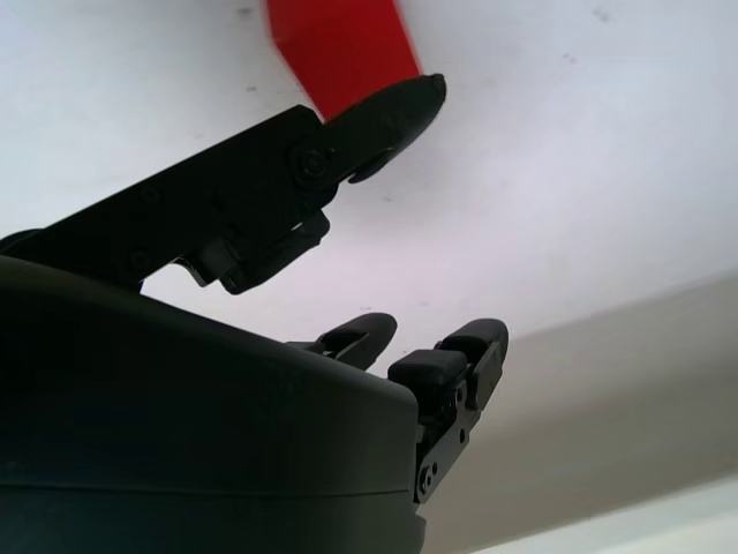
distance camera to pixel (663, 179): 0.39 m
pixel (525, 311) range from camera: 0.57 m
pixel (654, 359) observed depth: 0.81 m
distance from camera to pixel (705, 147): 0.37 m
Euclidean pixel (449, 292)–pixel (654, 359): 0.55 m
closer one (pixel (449, 292), pixel (119, 124)): pixel (119, 124)
depth to pixel (271, 42): 0.21 m
